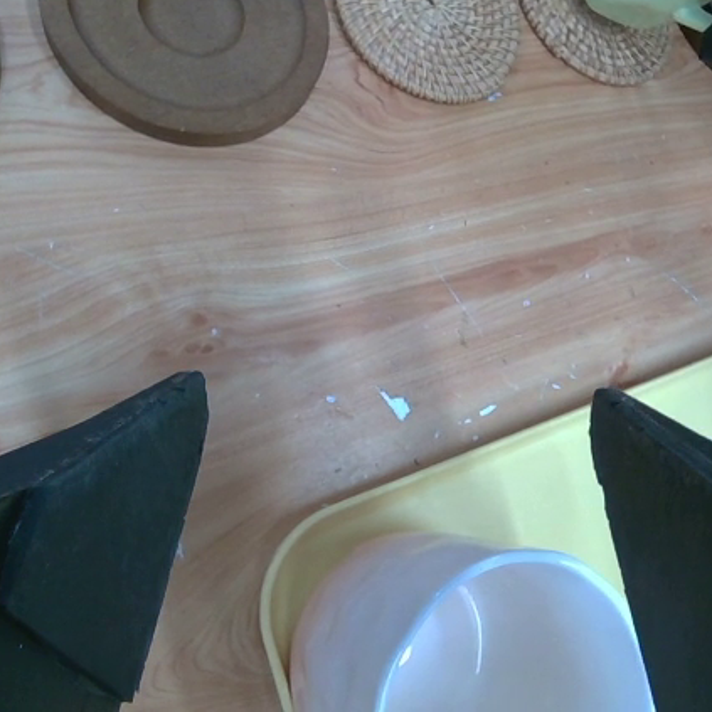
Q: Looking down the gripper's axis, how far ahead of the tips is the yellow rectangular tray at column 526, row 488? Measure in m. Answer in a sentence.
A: The along-axis distance from the fingertips to the yellow rectangular tray at column 526, row 488 works out to 0.042m.
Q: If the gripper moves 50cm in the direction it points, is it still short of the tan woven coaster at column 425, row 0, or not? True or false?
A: false
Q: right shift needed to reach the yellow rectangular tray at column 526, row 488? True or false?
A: true
